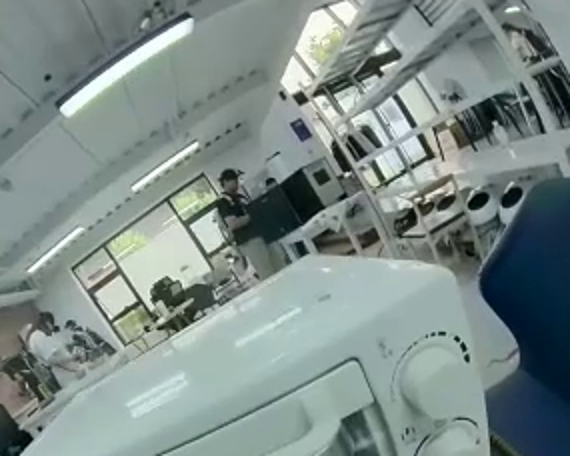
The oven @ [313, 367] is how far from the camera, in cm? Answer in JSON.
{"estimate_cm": 16}
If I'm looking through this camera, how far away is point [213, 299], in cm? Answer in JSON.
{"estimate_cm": 406}
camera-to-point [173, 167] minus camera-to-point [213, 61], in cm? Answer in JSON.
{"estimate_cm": 91}
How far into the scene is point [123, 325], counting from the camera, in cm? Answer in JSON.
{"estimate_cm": 369}
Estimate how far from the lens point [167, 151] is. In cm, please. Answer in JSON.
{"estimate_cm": 431}
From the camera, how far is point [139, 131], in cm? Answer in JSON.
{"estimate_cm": 375}
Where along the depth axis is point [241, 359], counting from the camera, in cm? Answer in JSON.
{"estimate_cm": 18}
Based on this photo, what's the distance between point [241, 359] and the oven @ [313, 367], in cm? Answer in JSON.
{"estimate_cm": 5}
